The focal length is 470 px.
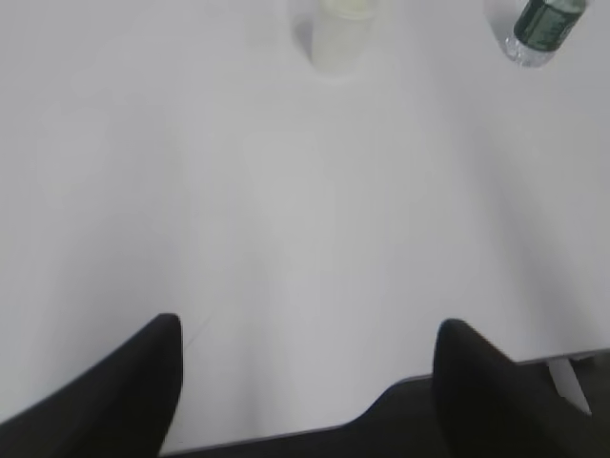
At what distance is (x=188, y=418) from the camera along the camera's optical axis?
1.033 feet

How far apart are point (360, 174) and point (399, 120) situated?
0.091 m

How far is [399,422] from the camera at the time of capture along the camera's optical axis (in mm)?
330

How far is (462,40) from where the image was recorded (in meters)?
0.596

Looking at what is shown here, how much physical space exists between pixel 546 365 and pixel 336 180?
0.232m

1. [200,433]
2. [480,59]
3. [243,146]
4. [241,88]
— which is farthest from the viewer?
[480,59]

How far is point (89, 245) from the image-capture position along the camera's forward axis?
1.237ft

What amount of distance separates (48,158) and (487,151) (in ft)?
1.394

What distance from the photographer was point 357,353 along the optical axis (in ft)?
1.162

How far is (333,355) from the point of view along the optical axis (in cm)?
35.1

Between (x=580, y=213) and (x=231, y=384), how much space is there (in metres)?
0.365

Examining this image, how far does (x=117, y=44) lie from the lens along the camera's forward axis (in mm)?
514

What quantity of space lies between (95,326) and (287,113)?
0.272m

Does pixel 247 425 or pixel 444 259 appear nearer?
pixel 247 425

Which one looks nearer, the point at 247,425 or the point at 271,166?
the point at 247,425

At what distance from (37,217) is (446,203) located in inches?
14.07

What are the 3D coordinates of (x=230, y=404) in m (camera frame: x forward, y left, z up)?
(0.323, 0.051, -0.131)

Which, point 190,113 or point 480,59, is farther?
point 480,59

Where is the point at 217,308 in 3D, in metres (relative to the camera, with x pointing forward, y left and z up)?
(0.360, 0.067, -0.073)

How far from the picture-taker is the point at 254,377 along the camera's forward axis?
1.100 feet

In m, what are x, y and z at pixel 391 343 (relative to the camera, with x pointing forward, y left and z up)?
(0.362, -0.066, -0.100)

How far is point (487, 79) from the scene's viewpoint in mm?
559

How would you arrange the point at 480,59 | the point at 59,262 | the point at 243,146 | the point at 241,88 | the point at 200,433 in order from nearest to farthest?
the point at 200,433 → the point at 59,262 → the point at 243,146 → the point at 241,88 → the point at 480,59
